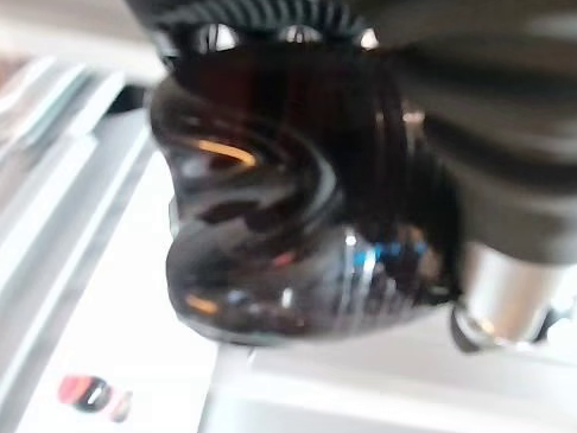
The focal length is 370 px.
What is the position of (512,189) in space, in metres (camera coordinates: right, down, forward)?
(0.039, -0.005, 0.063)

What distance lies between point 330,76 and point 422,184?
0.118 ft

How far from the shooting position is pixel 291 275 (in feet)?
0.331

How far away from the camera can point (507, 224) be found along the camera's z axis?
0.071 m

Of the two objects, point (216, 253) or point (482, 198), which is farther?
point (216, 253)

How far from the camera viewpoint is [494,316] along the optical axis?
0.093 m

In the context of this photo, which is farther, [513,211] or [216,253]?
[216,253]

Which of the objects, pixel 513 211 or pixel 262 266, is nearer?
pixel 513 211

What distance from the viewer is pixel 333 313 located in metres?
0.102

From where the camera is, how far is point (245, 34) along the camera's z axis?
0.090 m

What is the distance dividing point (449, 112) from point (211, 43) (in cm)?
5.9

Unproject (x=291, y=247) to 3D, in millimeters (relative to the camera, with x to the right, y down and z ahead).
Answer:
(1, 8, 101)

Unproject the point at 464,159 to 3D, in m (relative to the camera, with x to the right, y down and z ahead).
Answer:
(0.032, -0.010, 0.067)

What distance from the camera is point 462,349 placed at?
11.3 centimetres

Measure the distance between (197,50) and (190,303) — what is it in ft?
0.211

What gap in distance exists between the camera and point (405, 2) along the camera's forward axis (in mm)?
57

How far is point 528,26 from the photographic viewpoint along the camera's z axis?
0.047m

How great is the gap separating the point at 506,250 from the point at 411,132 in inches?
1.53

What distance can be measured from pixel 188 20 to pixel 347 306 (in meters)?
0.079

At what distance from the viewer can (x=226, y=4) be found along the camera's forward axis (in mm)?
82

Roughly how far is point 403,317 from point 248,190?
0.056 m
